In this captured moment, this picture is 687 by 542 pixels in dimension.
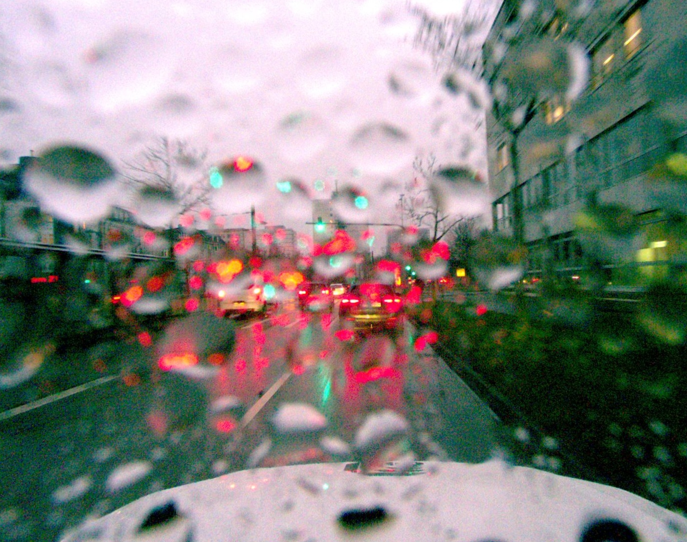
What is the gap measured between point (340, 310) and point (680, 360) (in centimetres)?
870

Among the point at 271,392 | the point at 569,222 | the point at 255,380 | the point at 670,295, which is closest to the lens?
the point at 271,392

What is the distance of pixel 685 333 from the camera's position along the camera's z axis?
305 inches

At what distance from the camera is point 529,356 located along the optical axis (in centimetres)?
750

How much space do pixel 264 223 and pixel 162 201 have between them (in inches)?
531

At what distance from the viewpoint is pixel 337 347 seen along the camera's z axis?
1301 centimetres

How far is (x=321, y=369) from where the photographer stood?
12883 mm

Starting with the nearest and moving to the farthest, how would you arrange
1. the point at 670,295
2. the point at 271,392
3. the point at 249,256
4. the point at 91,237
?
the point at 271,392 → the point at 670,295 → the point at 249,256 → the point at 91,237

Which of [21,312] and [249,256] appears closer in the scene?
[21,312]

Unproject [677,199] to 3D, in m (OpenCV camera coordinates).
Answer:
(10.22, -2.14, 14.15)

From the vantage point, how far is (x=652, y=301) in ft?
51.1

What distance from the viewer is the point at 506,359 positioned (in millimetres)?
7612

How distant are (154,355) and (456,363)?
6.63m

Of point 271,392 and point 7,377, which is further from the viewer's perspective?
point 7,377

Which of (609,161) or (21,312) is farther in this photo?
(609,161)

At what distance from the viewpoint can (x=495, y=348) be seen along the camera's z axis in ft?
28.5

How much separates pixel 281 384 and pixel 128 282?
1221 centimetres

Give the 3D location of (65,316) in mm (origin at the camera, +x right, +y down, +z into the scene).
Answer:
(-7510, 1215, 13833)

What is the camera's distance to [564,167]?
22.5m

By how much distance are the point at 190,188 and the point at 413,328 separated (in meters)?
14.4

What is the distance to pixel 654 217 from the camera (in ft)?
51.6

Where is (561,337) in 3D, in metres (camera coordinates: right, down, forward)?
(3.96, 1.18, 8.52)

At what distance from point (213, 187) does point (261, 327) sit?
653 centimetres
